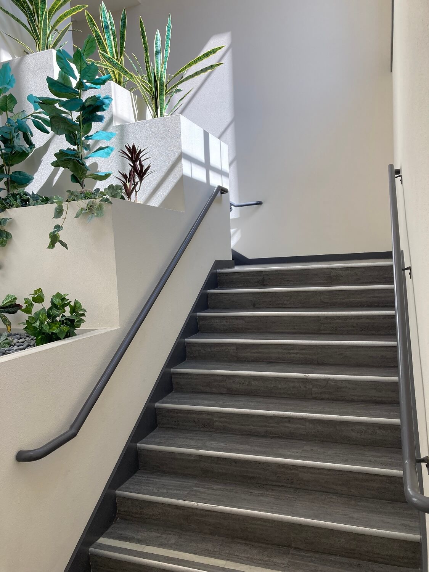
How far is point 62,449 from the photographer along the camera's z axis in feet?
6.70

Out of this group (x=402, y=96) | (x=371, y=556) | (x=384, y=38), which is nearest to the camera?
(x=371, y=556)

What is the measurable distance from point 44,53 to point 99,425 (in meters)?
2.48

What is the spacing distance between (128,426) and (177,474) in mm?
384

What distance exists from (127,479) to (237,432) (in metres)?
0.67

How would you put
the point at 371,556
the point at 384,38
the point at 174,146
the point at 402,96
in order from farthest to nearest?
the point at 384,38, the point at 174,146, the point at 402,96, the point at 371,556

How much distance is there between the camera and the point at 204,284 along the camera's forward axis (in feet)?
11.9

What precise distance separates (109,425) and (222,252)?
79.4 inches

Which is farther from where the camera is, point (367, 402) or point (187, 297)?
point (187, 297)

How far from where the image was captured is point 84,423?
7.18 ft

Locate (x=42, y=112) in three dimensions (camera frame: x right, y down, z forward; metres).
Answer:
(-1.01, -1.02, 2.67)

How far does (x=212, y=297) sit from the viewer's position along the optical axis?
3664 mm

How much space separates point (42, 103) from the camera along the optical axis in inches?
99.5

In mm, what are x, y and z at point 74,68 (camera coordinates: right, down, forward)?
(-1012, -1573, 3299)

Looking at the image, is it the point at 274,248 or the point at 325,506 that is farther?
the point at 274,248

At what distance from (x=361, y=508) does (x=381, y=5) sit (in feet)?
15.0

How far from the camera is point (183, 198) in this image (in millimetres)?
3289

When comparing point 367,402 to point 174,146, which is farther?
point 174,146

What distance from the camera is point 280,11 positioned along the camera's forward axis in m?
4.86

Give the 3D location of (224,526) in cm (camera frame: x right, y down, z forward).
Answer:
(5, 114, 217)

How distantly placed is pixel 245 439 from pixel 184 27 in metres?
4.73

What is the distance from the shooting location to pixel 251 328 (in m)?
3.35

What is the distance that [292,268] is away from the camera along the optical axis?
3.64 meters
